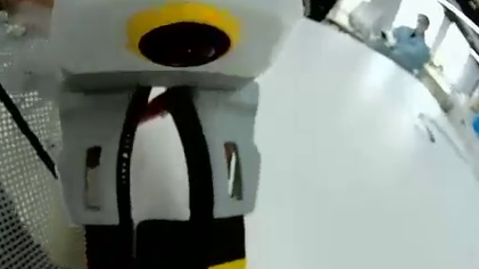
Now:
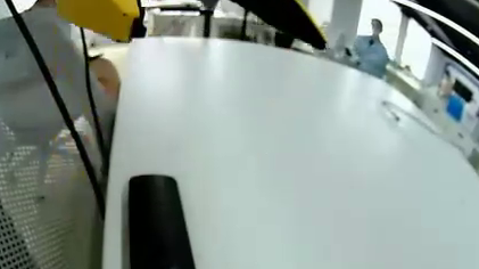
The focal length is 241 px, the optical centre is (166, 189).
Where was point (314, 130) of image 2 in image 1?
[352, 151]
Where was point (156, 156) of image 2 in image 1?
[173, 177]
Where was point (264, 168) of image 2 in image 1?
[293, 205]
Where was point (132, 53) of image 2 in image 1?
hidden
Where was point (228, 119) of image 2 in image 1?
[262, 124]
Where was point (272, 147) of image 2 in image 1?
[306, 174]
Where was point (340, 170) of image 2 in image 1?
[369, 212]
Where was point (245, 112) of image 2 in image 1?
[282, 115]
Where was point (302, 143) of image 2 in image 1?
[338, 169]
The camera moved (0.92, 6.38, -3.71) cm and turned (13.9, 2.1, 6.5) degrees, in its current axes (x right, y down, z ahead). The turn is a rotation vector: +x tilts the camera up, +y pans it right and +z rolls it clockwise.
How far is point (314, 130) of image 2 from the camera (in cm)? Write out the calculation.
In image 1: (352, 151)
Lens distortion: too large to triangulate
Depth ~ 26.7 cm
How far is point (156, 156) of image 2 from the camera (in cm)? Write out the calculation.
In image 1: (173, 177)
Lens distortion: small
With the camera's turn undone = (173, 177) rotated by (-13.9, -2.1, -6.5) degrees = (166, 236)
Shift in y = 236 - 156 = 80 px
Pixels from centre = 236 - 189 = 47 px
Depth = (focal length * move down - pixels from centre * move ahead) / shift = (241 * 6.38 - 47 * (-3.71)) / 80 = (1537.58 - (-174.37)) / 80 = 1711.95 / 80 = 21.4 cm
